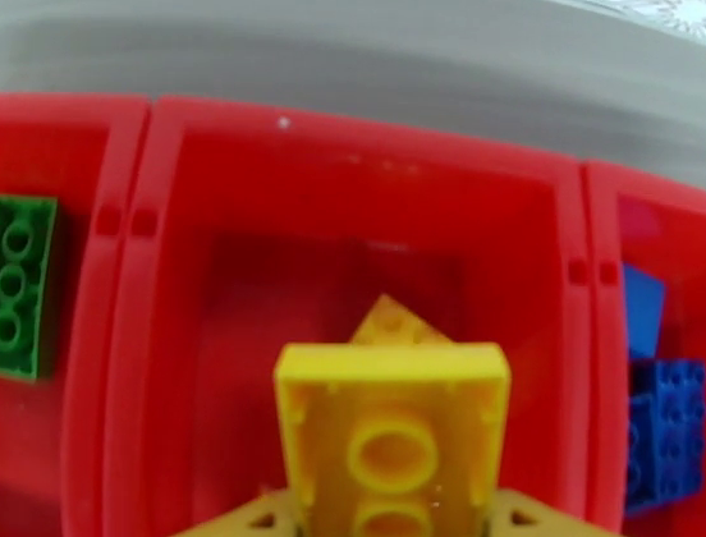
[request] What distance is there between the green brick near (x=13, y=287) and the yellow brick near (x=393, y=450) in mm? No need to be exact.
[reply] 158
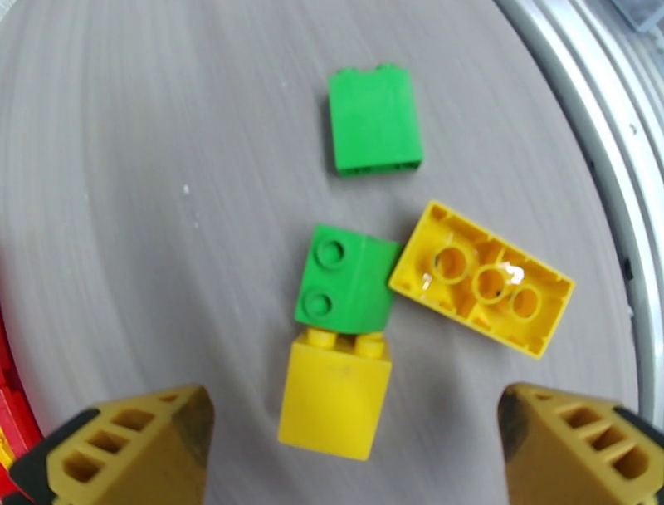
[request] What distance is there between the aluminium rail near (x=598, y=165) and the long yellow brick near (x=482, y=277) in mm? No need to be exact.
[reply] 88
